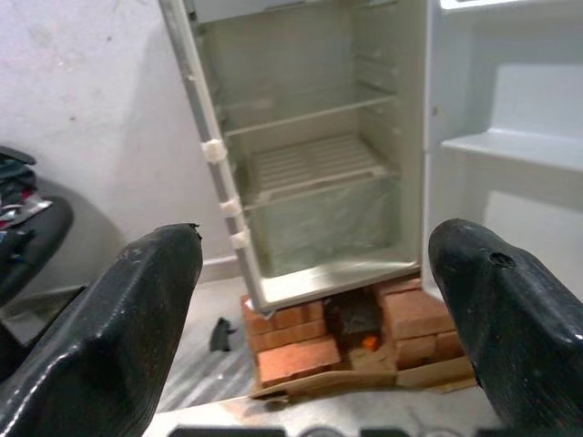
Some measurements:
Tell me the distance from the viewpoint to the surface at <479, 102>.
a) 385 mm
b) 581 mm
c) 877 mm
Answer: b
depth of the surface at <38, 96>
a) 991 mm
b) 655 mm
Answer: a
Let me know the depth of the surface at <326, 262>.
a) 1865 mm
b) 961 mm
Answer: b
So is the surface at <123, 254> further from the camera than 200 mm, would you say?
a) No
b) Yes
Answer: a
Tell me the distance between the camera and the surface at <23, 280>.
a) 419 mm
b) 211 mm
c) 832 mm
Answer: c
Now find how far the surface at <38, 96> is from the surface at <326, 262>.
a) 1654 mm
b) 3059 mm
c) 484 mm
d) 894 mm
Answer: d
